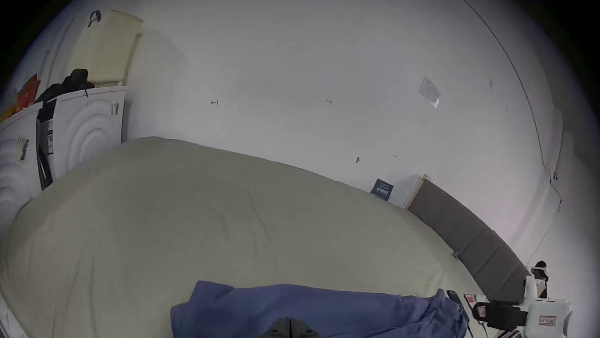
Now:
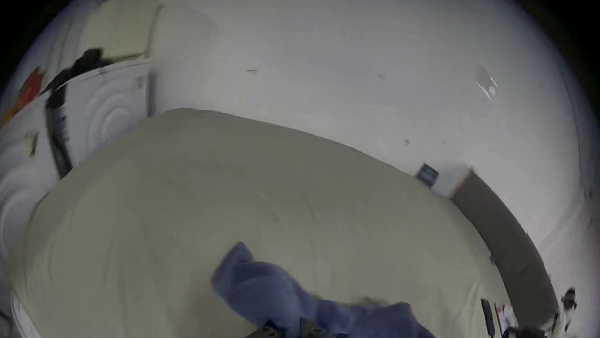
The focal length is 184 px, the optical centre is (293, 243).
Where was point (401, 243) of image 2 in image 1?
[350, 243]
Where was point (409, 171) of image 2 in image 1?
[364, 188]
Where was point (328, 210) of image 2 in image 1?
[277, 218]
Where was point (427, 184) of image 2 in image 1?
[383, 197]
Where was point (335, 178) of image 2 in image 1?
[286, 194]
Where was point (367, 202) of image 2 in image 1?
[316, 212]
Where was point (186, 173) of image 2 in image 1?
[154, 190]
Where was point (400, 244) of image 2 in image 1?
[349, 244]
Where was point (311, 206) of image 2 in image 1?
[262, 216]
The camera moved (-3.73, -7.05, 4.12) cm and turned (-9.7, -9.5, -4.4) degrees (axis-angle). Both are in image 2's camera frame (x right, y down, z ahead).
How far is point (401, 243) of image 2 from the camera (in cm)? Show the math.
Same point in image 1: (350, 243)
Lens distortion: too large to triangulate
Estimated depth ≈ 44.7 cm
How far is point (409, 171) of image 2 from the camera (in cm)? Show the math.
Same point in image 1: (364, 188)
Lens distortion: too large to triangulate
Estimated depth ≈ 103.4 cm
